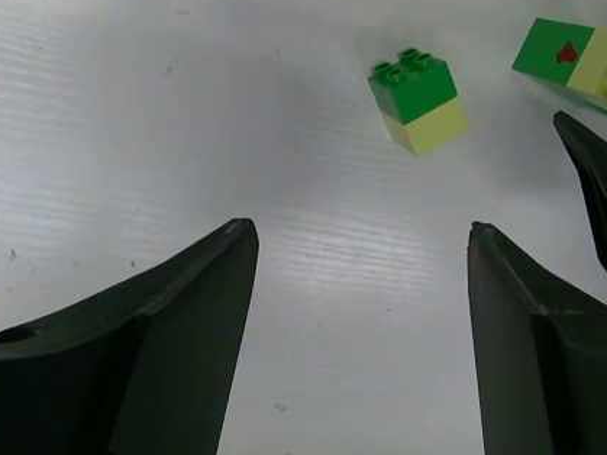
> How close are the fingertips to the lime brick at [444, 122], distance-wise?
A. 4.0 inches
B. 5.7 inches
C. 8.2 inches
B
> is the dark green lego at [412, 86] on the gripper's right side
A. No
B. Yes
B
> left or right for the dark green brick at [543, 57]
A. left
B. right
B
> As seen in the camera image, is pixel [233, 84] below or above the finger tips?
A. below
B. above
B
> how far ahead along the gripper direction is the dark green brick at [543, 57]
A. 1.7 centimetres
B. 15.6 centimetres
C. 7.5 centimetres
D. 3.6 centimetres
B
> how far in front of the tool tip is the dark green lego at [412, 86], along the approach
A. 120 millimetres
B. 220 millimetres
A
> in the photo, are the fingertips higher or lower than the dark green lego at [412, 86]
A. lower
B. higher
A
